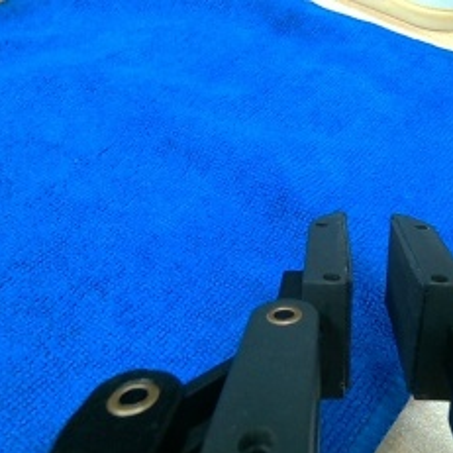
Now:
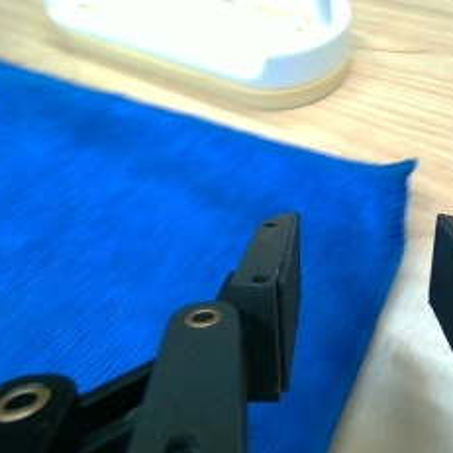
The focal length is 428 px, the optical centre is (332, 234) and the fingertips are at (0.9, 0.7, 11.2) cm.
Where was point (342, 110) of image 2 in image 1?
out of view
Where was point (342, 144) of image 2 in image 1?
out of view
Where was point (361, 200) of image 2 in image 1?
out of view
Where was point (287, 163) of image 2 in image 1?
out of view
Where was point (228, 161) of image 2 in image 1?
[403, 61]
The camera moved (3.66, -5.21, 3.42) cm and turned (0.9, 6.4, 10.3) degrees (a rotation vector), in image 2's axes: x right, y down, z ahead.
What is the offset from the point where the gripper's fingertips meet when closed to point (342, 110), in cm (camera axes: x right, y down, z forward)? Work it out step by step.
Match in image 1: out of view, so can't triangulate
Estimated depth ≈ 18.6 cm
Right of the camera = (x − centre x) × depth / focal length = (342 − 332) × 18.6 / 428 = 0.4 cm
Down from the camera = (y − centre y) × depth / focal length = (110 − 234) × 18.6 / 428 = -5.4 cm
Offset = (right, down, depth) − fingertips = (0.4, -5.4, 18.6) − (0.9, 0.7, 11.2) = (-0.5, -6.1, 7.4) cm
Between the fingers? no
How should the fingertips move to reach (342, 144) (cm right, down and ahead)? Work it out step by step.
Match in image 1: out of view, so can't triangulate
Estimated depth ≈ 17.4 cm
Right of the camera = (x − centre x) × depth / focal length = (342 − 332) × 17.4 / 428 = 0.4 cm
Down from the camera = (y − centre y) × depth / focal length = (144 − 234) × 17.4 / 428 = -3.7 cm
Offset = (right, down, depth) − fingertips = (0.4, -3.7, 17.4) − (0.9, 0.7, 11.2) = (-0.5, -4.4, 6.2) cm
Between the fingers? no
